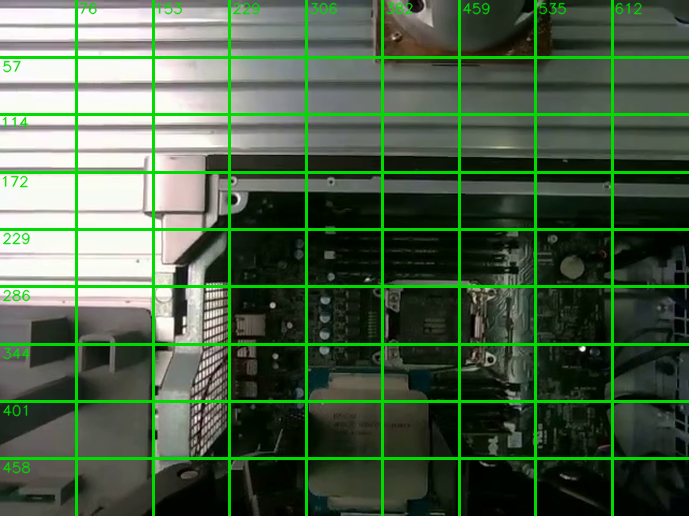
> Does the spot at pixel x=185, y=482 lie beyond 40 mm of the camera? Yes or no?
yes
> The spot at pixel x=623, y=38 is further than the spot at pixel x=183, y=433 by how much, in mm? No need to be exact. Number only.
172
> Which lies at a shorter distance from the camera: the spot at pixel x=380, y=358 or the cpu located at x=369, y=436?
cpu located at x=369, y=436
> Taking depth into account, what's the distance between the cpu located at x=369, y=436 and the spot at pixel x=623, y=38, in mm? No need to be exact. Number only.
429
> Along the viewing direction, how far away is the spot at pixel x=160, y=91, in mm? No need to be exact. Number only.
394
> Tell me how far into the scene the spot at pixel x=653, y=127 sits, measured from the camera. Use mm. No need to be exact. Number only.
379
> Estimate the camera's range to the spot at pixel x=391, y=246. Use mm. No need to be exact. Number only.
360
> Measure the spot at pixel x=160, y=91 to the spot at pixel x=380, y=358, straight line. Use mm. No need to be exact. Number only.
314
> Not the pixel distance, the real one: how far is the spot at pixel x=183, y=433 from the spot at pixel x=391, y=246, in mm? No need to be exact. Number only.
216
